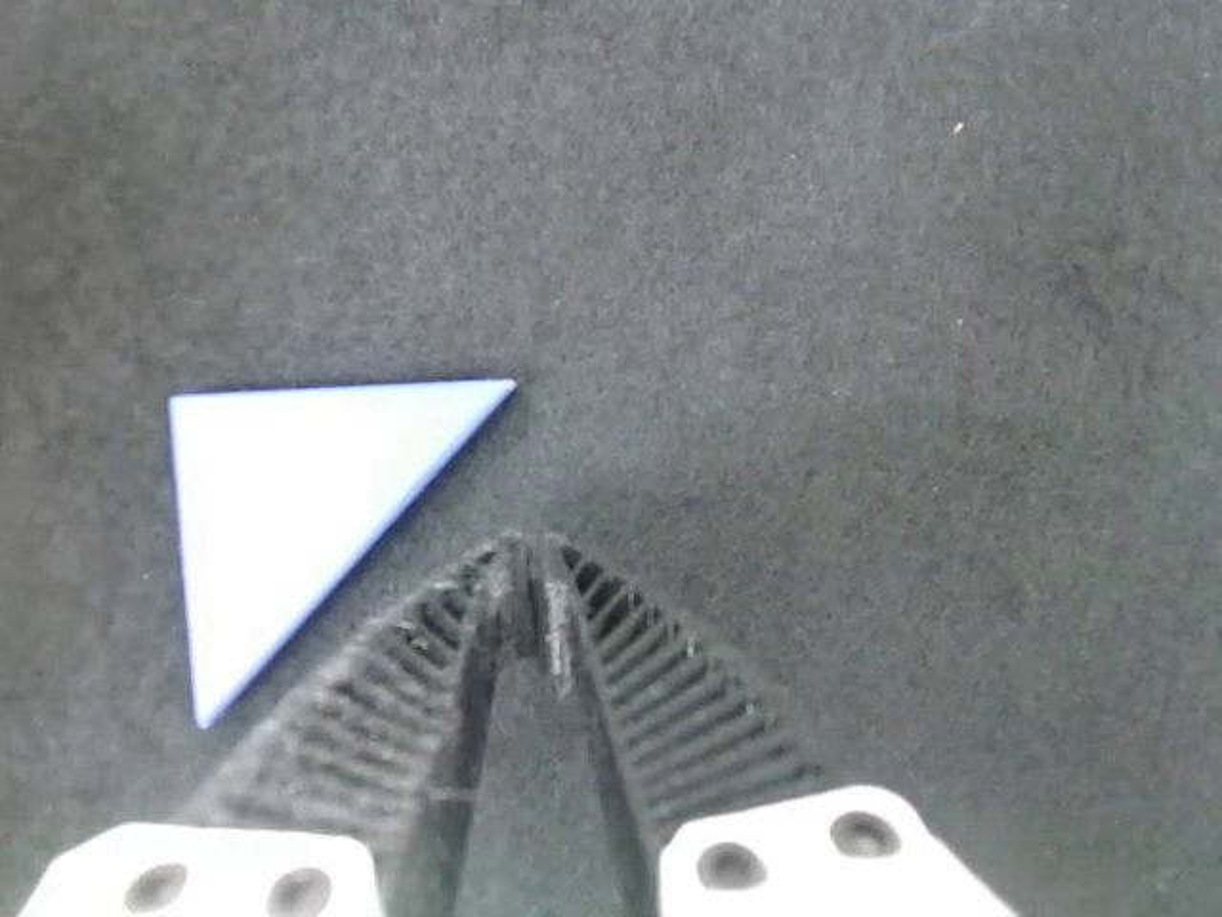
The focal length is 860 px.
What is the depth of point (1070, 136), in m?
0.15
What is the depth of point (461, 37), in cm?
13.4
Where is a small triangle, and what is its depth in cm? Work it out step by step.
Location: (294, 478)
Endpoints: (181, 396), (359, 556)
Span in pixels = √((359 - 181)² + (556 - 396)²) = 239 px
Physical span ≈ 3.5 cm
Distance = focal length · physical span / span in pixels = 860 · 3.5 / 239 = 12.6 cm
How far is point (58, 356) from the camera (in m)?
0.13
